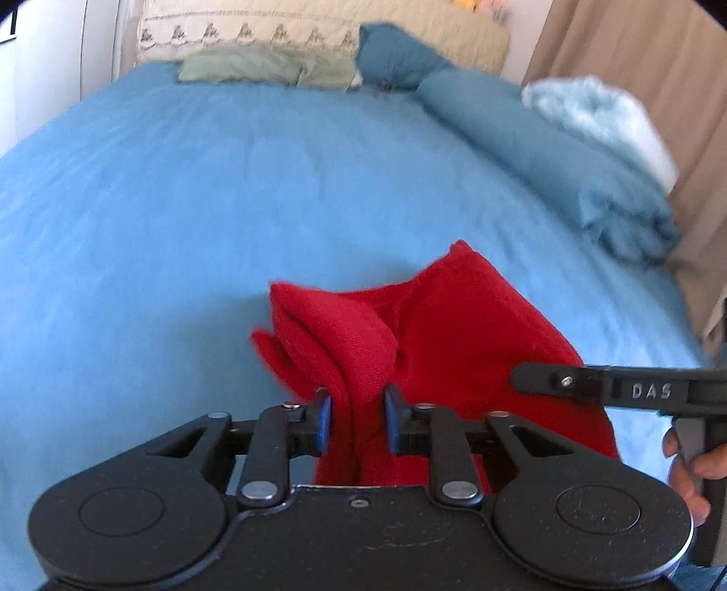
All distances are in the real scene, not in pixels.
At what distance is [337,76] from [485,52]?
3.029 feet

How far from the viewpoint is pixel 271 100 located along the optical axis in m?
0.712

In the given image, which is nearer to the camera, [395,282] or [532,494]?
[532,494]

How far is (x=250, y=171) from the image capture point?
0.414 m

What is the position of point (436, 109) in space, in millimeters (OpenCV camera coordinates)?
(255, -686, 942)

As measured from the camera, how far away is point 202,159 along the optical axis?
0.412 m

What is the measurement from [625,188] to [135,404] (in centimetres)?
83.4

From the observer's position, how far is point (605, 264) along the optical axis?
50.8 centimetres

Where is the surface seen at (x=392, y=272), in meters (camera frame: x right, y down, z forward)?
(0.033, -0.045, 0.333)

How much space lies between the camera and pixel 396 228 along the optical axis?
0.396 meters

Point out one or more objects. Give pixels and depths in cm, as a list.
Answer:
- blue bed (182, 218): 31.0 cm

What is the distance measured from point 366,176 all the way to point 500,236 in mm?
222

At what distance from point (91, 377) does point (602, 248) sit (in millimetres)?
793

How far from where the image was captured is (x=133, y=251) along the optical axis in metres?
0.262

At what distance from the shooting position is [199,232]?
30.2cm

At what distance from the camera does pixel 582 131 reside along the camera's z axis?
55.9 centimetres

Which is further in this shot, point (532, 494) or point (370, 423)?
point (370, 423)

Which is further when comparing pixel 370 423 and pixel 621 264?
pixel 621 264
